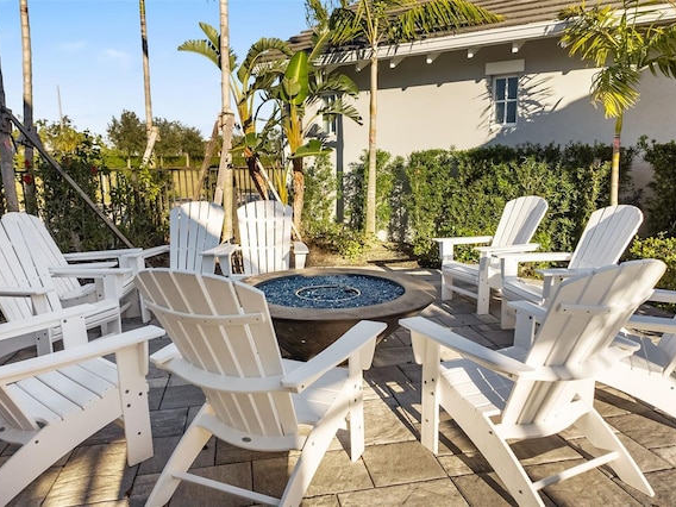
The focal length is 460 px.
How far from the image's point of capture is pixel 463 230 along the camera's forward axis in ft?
23.0

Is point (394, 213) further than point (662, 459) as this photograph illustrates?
Yes

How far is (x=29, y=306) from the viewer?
11.5 feet

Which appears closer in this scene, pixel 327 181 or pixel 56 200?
pixel 56 200

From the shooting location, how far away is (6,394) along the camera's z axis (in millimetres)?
1864

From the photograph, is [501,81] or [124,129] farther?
[124,129]

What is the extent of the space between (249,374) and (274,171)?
6702 mm

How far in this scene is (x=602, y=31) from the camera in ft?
17.6

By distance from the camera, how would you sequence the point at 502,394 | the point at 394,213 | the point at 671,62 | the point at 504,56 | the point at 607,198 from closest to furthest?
the point at 502,394 → the point at 671,62 → the point at 607,198 → the point at 504,56 → the point at 394,213

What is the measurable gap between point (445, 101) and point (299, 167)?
280cm

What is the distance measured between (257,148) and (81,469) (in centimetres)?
538

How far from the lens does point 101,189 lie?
6.32 metres

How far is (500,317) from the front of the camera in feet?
14.9

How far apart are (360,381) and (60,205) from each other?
5.05 meters

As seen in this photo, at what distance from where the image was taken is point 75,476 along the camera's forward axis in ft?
7.40

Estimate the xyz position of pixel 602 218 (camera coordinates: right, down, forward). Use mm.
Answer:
(2430, -322, 4156)

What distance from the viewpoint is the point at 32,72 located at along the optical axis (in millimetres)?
6417

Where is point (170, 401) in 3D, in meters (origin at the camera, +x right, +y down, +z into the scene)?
(-1.06, 0.94, 2.98)

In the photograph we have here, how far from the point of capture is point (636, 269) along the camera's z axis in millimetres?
1734

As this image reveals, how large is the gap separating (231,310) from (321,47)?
6.95m

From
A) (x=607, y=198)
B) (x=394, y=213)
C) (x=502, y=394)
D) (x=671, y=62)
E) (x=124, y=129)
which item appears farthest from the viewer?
(x=124, y=129)

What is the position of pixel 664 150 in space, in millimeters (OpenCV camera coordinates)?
(4019, -1266, 5545)

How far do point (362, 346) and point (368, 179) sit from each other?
21.0ft
